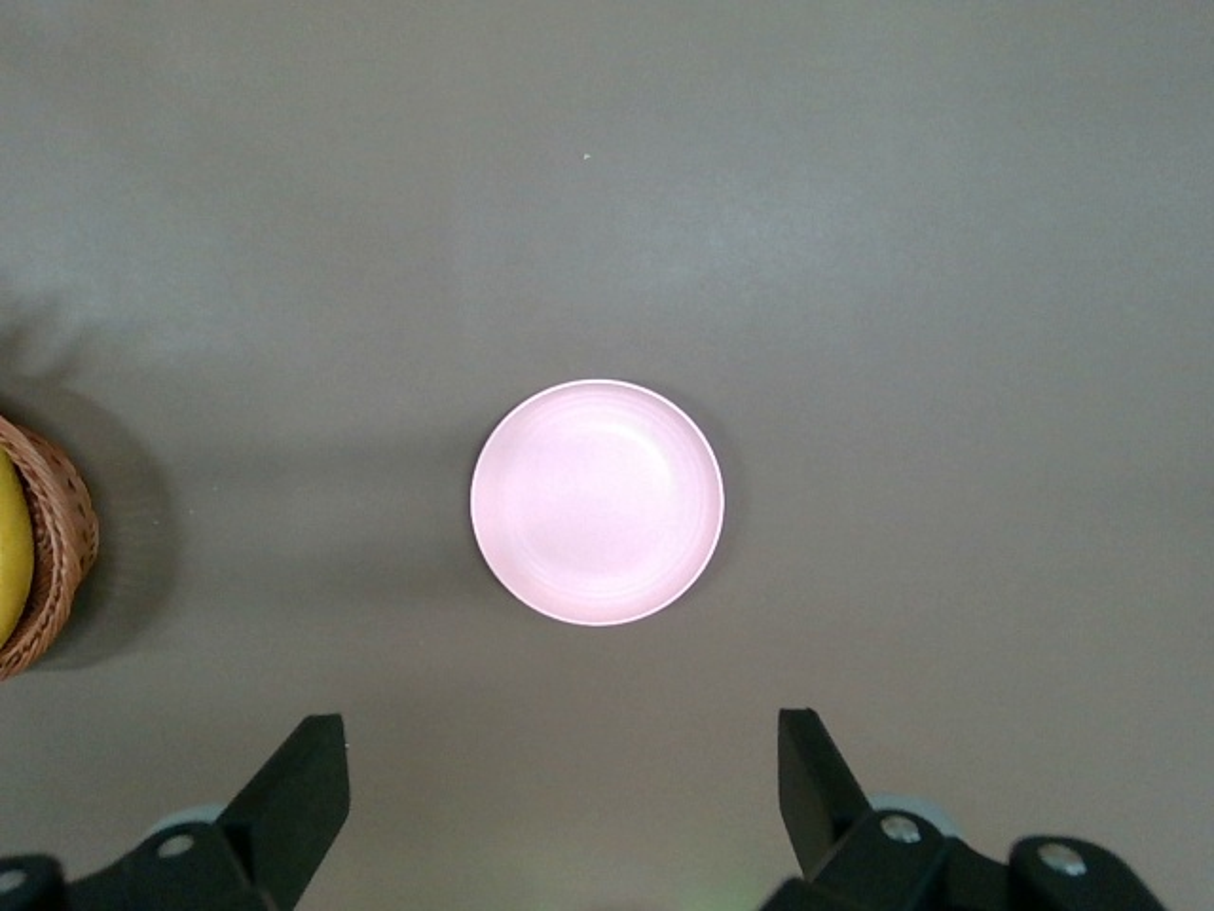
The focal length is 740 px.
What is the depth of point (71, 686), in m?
0.628
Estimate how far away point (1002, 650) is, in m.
0.616
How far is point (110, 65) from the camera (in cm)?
54.5
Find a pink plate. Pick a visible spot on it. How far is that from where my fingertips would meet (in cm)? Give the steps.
Where the fingertips would meet: at (563, 726), depth ≈ 16.4 cm
Pink plate: at (598, 500), depth ≈ 58.7 cm
Forward = object depth - fingertip depth = 58.7 - 16.4 = 42.3 cm
Right of the fingertips ≈ 0.0 cm
Down from the fingertips ≈ -2.7 cm
Total distance = √(forward² + right² + down²) = √(42.3² + 0.0² + (-2.7)²) = 42.4 cm
